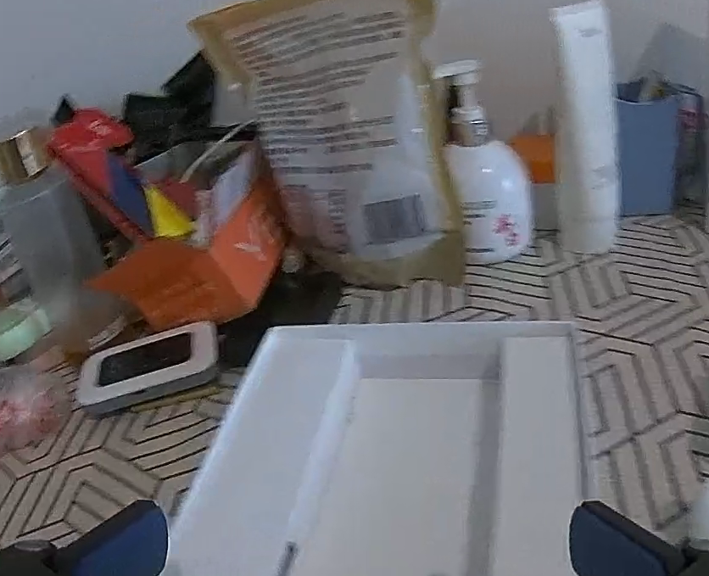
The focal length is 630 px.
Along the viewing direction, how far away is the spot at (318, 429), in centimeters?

About 29.1cm from the camera.

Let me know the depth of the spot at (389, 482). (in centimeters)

The spot at (389, 482) sits about 29.0cm away.

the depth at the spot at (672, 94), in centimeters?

The depth is 43.3cm.

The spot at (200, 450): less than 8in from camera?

No

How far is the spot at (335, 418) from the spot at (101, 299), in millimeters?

approx 198mm

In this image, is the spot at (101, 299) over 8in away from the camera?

Yes

